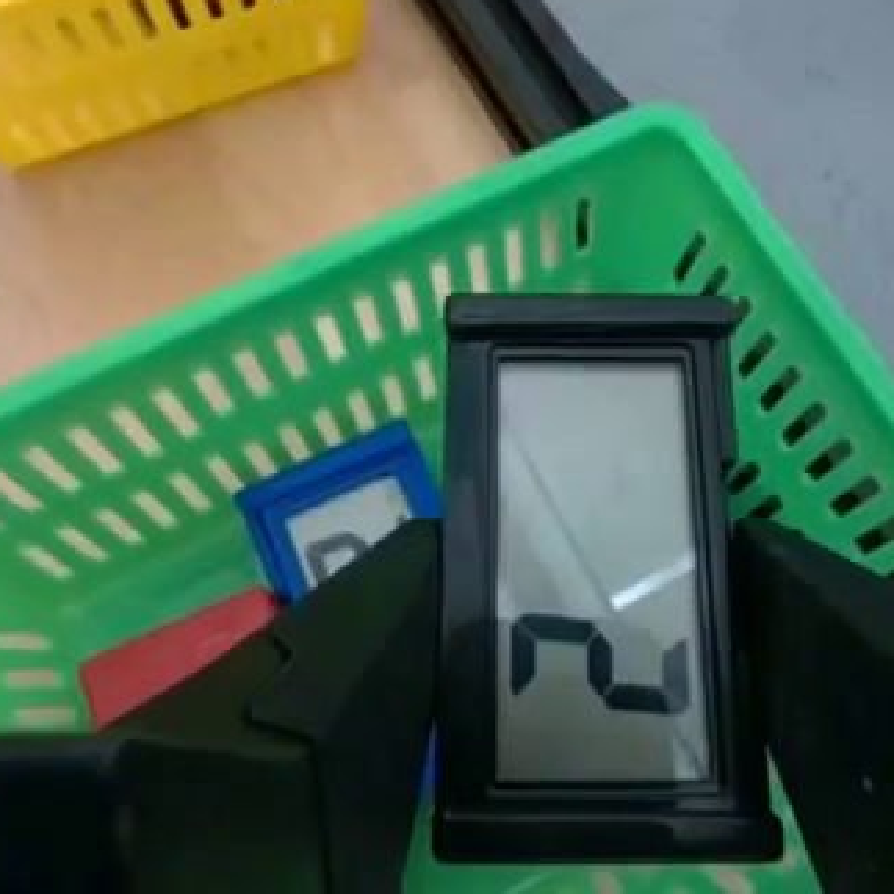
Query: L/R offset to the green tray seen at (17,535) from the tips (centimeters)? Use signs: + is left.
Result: 8.9
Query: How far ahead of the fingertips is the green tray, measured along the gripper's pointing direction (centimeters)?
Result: 3.3
